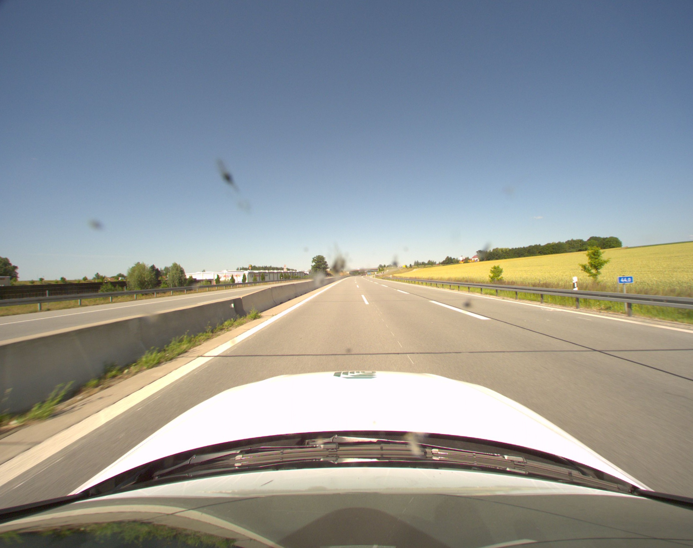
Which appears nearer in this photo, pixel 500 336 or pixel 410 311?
pixel 500 336

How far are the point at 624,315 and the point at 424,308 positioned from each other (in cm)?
661

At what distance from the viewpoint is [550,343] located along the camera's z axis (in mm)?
5532

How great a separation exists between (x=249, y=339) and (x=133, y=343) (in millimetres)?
2179

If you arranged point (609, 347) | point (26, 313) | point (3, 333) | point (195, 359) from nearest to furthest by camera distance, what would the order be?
point (195, 359) < point (609, 347) < point (3, 333) < point (26, 313)

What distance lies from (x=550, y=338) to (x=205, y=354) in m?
7.44

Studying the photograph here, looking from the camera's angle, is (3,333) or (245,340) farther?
(3,333)

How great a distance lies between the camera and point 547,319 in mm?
8284

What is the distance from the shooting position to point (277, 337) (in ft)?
20.9

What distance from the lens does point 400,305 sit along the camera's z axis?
12591 mm

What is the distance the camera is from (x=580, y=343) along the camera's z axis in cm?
546

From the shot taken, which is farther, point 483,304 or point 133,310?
point 133,310

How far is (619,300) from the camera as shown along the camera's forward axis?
9.08 m

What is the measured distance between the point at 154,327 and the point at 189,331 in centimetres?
98

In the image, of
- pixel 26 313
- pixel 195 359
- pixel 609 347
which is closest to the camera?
pixel 195 359

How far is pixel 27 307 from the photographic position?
1475cm

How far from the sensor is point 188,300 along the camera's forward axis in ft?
62.3

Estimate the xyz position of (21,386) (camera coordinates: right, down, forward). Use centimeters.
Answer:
(-395, 134, 311)

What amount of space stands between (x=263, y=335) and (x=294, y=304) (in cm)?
729

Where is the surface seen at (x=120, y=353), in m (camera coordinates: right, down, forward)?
(-4.00, 1.38, 4.49)

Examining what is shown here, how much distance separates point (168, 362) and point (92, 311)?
13.3 m

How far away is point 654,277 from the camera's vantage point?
23924mm

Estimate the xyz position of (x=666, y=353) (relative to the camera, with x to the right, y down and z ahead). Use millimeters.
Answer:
(5758, 1457, 4744)
